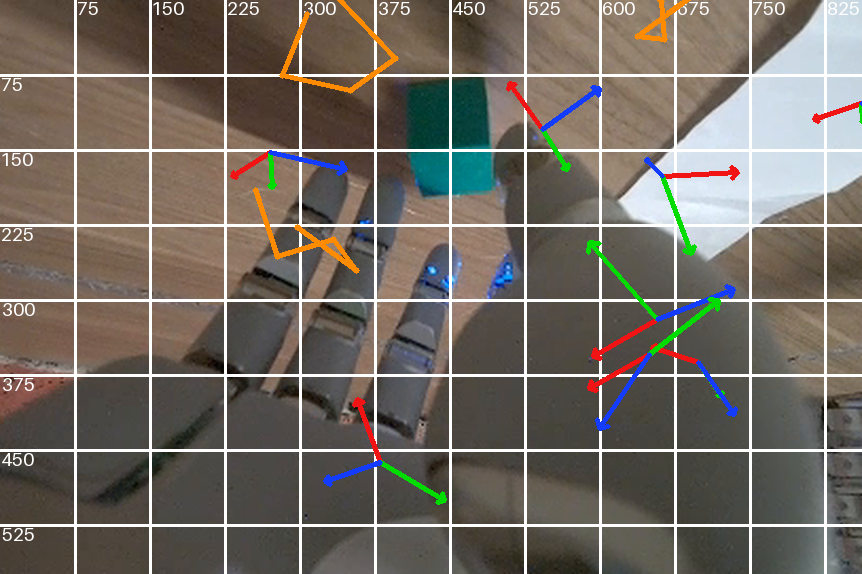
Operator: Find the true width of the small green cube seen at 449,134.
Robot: 2.6 centimeters
